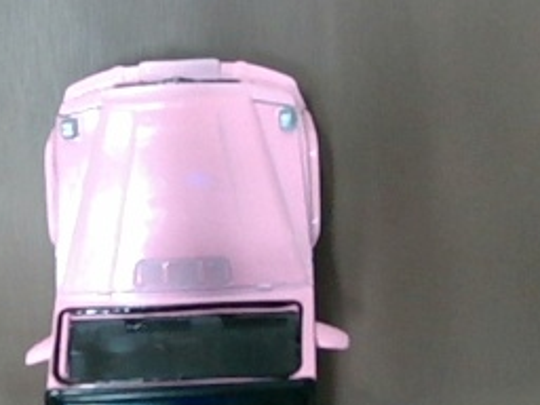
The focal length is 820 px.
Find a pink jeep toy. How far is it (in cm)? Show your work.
Pixel: (182, 165)
Endpoints: (175, 62), (188, 380)
Apparent size = sqrt((188 - 175)**2 + (380 - 62)**2) = 318 px
Real size ~ 5.7 cm
Depth = focal length * real size / apparent size = 820 * 5.7 / 318 = 14.7 cm
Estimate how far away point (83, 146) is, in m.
0.147
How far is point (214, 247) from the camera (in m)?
0.142
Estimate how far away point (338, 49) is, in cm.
16.8
